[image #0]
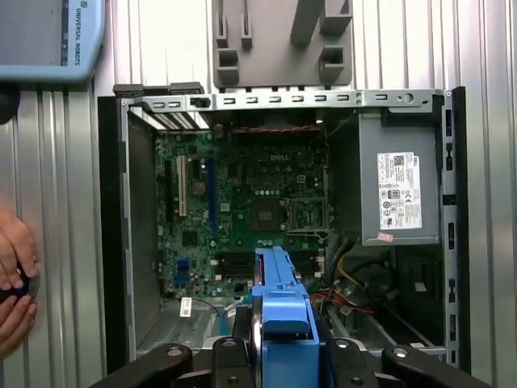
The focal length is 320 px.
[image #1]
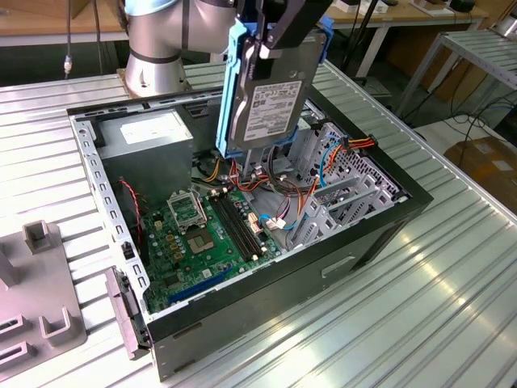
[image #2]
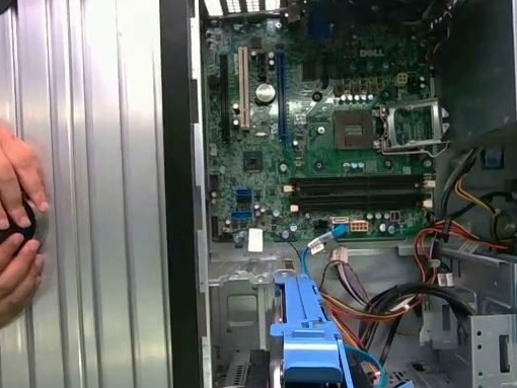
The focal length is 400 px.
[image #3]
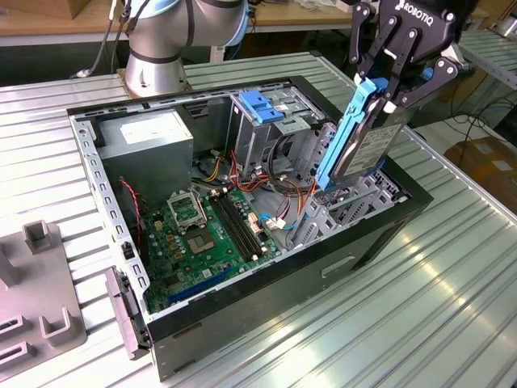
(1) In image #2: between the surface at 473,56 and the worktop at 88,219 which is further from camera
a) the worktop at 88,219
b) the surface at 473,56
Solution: a
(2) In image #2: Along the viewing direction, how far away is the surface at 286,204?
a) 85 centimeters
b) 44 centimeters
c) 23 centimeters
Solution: b
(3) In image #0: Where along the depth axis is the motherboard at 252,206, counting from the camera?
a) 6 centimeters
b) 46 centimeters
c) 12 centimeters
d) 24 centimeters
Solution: b
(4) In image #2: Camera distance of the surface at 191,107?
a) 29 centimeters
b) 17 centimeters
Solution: a
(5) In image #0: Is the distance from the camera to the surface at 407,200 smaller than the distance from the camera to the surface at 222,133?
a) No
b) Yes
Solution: b
